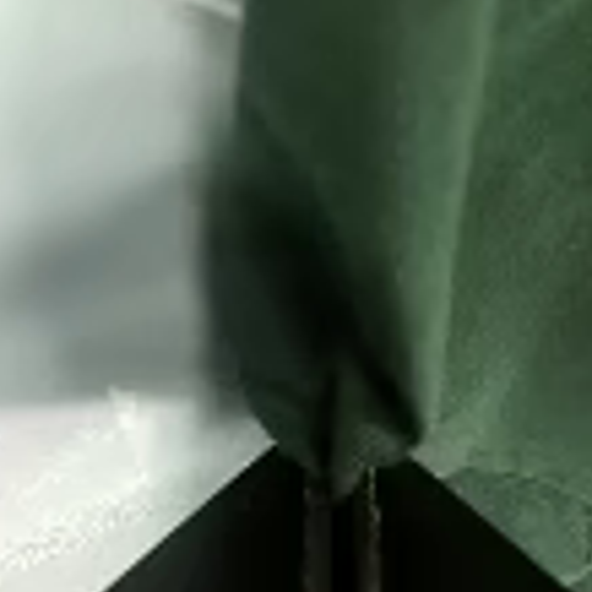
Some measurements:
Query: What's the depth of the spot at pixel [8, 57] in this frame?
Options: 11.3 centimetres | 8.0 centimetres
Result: 11.3 centimetres
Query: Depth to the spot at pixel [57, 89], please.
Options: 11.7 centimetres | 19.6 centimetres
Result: 11.7 centimetres
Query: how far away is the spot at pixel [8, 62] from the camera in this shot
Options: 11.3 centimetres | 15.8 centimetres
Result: 11.3 centimetres
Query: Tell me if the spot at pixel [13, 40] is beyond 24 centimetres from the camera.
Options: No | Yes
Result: No
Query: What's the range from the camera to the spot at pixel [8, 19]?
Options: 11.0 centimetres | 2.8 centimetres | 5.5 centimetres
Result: 11.0 centimetres
